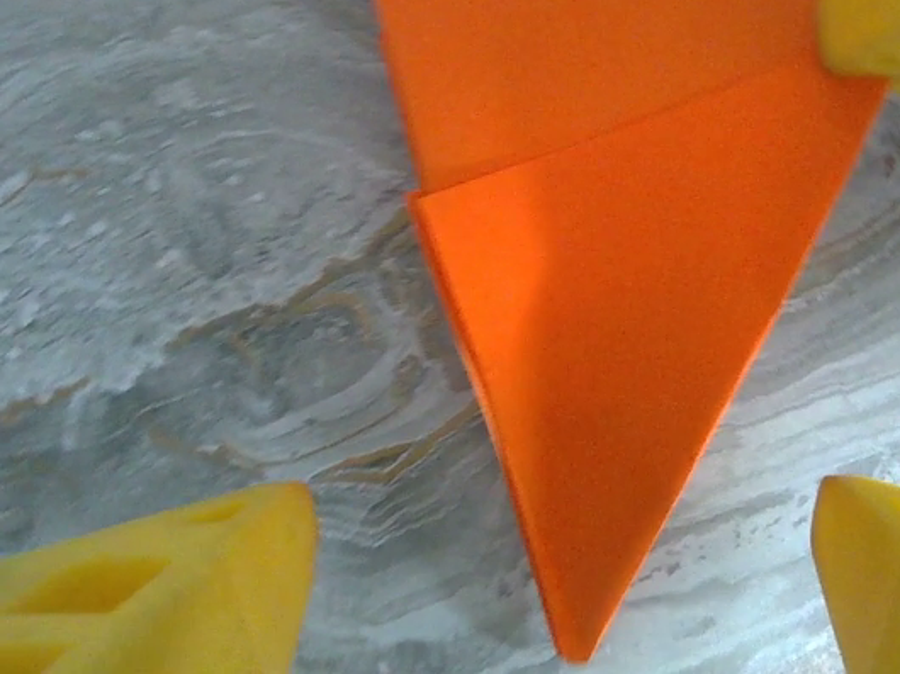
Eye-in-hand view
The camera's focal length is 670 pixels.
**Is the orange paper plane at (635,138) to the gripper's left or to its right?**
right

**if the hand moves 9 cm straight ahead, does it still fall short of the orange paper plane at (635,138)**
no

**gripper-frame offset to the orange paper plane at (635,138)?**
1.3 cm to the right, 4.2 cm up and 4.6 cm forward

